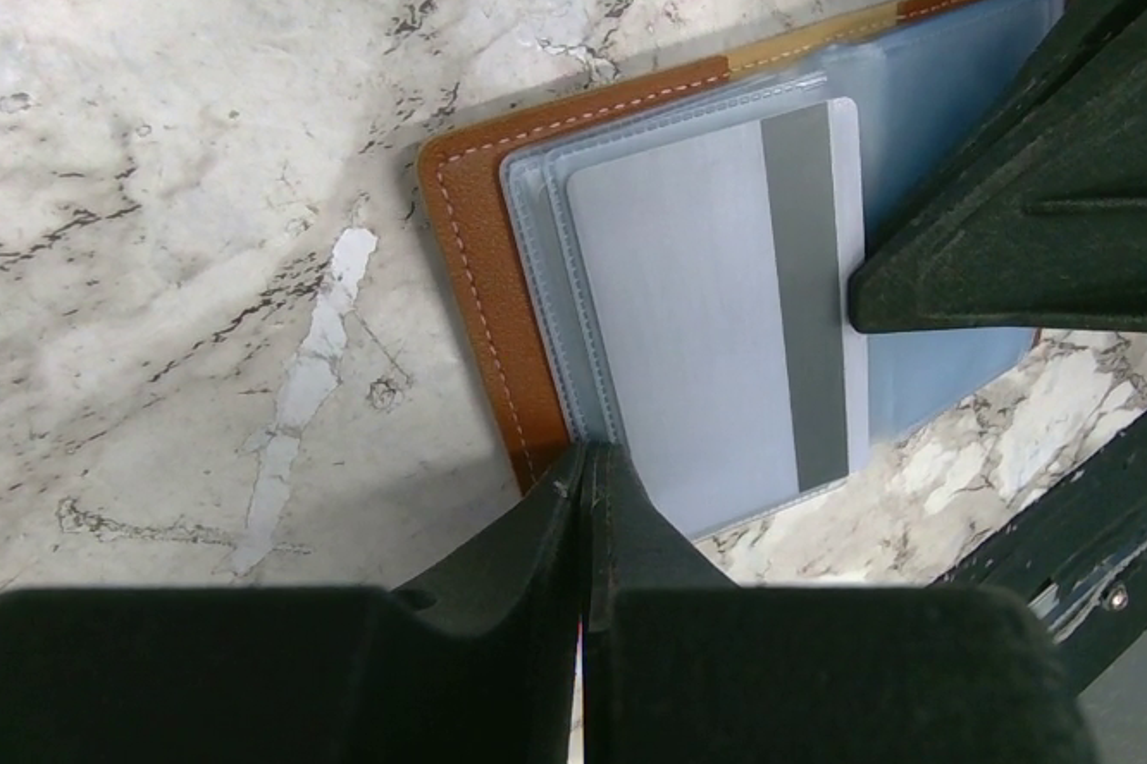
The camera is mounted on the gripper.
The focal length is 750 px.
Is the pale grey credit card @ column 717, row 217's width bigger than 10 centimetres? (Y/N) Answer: N
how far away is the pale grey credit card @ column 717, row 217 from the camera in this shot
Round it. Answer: 14 centimetres
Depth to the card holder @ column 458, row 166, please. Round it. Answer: 12 centimetres
